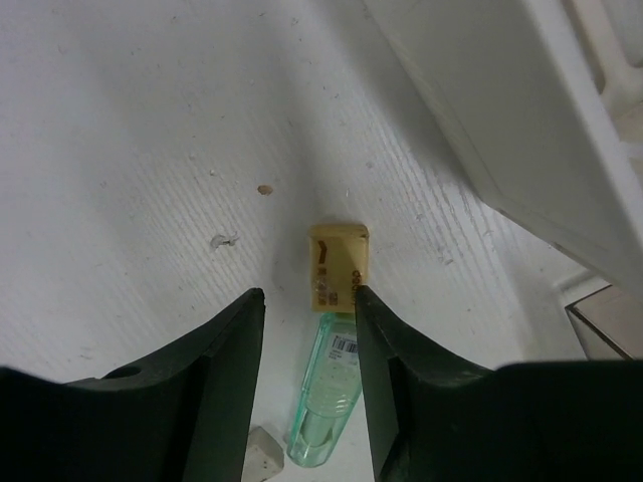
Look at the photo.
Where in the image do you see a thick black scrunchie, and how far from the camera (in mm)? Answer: I can't see the thick black scrunchie here.
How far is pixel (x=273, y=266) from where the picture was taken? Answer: About 163 mm.
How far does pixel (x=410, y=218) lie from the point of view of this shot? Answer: About 155 mm.
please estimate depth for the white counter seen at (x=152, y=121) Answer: About 143 mm.
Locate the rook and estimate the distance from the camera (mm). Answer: I can't answer that: there isn't a rook in the photo.
